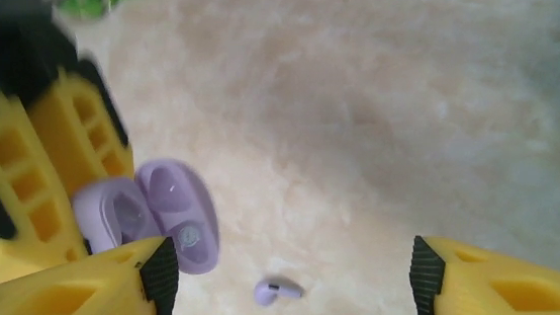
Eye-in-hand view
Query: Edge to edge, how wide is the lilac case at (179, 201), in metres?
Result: roughly 0.021 metres
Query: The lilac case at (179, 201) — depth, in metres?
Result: roughly 0.145 metres
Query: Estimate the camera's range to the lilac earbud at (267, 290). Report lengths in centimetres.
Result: roughly 27.4 centimetres
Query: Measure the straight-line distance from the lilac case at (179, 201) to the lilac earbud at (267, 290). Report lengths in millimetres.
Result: roughly 160 millimetres
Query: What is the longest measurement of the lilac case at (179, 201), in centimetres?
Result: roughly 4.5 centimetres
